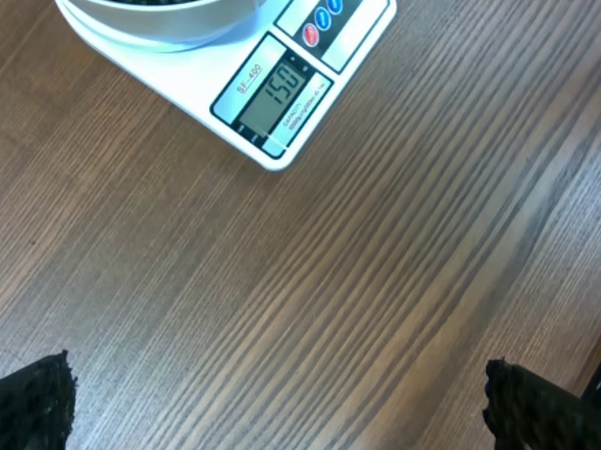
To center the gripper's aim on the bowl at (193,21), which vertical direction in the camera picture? Up, in its own frame.
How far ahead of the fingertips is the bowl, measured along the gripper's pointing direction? Looks like 6.4 in.
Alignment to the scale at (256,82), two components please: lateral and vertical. Adjust 0.9 in left and 1.1 in up.
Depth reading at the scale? The depth is 11.2 in.
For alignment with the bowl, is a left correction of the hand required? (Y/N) Y
